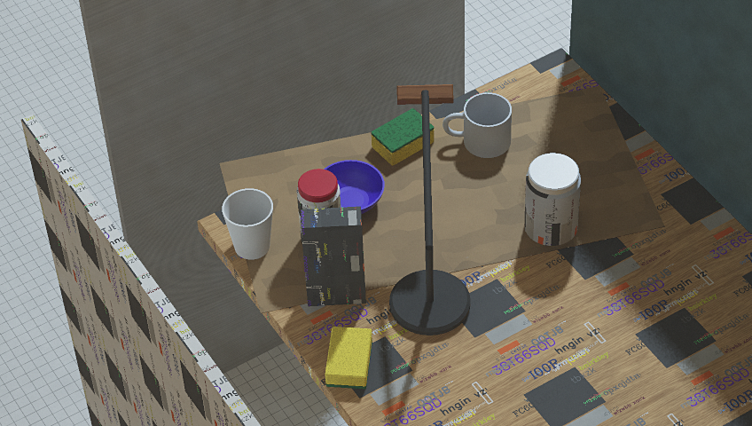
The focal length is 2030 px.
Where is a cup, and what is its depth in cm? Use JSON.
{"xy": [249, 222], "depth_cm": 339.2}
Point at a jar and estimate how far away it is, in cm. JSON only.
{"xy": [552, 200], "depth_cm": 328.1}
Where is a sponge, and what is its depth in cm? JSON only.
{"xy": [400, 137], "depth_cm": 349.7}
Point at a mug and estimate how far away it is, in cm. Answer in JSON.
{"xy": [484, 124], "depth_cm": 355.9}
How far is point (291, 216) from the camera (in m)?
3.435
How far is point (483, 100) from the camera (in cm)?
351.7
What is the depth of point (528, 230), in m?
3.372
